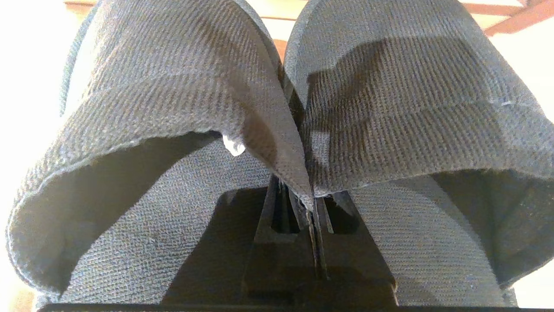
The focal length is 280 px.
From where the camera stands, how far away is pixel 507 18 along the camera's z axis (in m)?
0.294

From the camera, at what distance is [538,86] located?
0.340 meters

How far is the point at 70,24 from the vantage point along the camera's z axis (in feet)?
1.115

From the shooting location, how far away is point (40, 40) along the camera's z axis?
0.342m

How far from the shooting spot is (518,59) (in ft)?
1.103

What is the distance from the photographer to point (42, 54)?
0.344 m

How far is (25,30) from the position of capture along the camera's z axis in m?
0.341

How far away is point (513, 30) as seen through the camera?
31.9 cm
